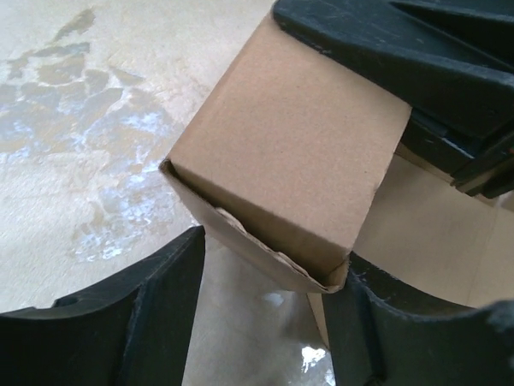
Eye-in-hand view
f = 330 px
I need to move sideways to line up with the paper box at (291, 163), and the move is 1 cm right.
